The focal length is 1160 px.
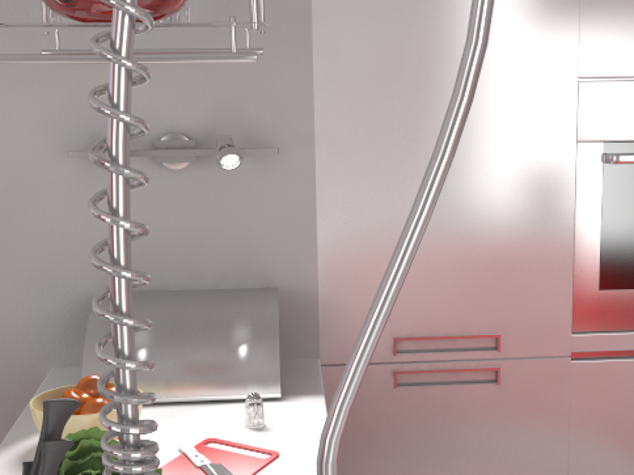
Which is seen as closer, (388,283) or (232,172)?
(388,283)

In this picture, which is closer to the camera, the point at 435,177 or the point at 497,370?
the point at 435,177

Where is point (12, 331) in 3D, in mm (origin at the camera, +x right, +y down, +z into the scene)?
(-684, 214, 2672)

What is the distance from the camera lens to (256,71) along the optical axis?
2594 millimetres

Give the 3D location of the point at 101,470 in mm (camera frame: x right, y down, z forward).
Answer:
(-298, 324, 1624)

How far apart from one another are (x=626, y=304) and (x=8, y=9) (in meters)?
1.54

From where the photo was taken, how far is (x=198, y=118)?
2.61m

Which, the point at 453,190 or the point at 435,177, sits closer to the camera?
the point at 435,177

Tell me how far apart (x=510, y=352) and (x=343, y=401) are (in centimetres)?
208

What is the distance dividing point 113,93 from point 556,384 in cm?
223

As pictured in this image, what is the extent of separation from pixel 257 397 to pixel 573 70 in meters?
1.05

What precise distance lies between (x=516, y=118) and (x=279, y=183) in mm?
558

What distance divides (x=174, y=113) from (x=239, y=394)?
0.65m

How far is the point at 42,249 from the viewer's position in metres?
2.64

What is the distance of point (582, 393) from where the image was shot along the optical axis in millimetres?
2744

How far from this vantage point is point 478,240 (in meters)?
2.67

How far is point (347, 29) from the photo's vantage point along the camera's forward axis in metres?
2.59

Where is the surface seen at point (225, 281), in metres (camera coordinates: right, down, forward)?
(-0.21, 0.10, 2.67)

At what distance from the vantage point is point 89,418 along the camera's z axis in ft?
6.80

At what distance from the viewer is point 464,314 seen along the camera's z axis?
270 cm

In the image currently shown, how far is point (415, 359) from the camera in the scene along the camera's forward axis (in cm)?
272
